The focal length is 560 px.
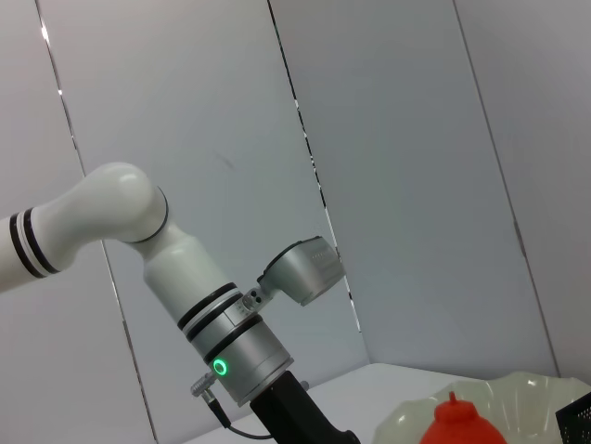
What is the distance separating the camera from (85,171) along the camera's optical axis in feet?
2.97

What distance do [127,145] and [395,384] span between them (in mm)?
583

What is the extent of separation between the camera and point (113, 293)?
90.4 cm

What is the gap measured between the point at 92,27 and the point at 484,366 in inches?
32.23

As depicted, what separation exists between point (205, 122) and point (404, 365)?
550 millimetres

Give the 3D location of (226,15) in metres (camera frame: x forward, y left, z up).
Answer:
(1.048, 0.127, 0.382)

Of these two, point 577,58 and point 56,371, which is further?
point 56,371

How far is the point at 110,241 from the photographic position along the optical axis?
2.983 ft

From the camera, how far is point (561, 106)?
0.65 m

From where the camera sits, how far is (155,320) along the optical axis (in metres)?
0.92

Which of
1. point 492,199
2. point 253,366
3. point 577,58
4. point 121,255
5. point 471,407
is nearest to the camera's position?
point 253,366

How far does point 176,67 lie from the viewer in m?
0.99

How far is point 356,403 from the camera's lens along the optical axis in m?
0.85

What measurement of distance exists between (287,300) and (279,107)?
1.193 feet

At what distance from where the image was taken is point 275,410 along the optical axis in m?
0.44

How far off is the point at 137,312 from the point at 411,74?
565mm

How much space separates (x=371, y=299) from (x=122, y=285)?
0.43 meters

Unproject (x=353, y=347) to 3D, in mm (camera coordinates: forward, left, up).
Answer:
(1056, -110, -237)

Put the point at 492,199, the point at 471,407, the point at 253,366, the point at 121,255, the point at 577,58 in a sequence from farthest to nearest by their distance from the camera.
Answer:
1. the point at 121,255
2. the point at 492,199
3. the point at 577,58
4. the point at 471,407
5. the point at 253,366

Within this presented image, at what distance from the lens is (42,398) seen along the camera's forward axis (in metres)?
0.84

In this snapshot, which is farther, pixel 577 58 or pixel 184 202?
pixel 184 202

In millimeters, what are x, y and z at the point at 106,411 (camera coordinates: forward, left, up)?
(877, 292, -292)

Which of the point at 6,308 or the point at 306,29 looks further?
the point at 306,29
